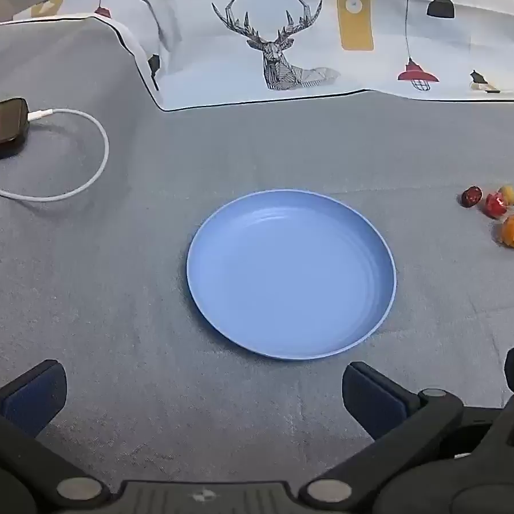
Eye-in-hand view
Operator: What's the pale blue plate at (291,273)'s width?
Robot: 0.201 m wide.
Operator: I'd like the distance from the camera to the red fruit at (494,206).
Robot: 0.435 m.
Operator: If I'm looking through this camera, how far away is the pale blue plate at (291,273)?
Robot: Somewhere near 0.410 m.
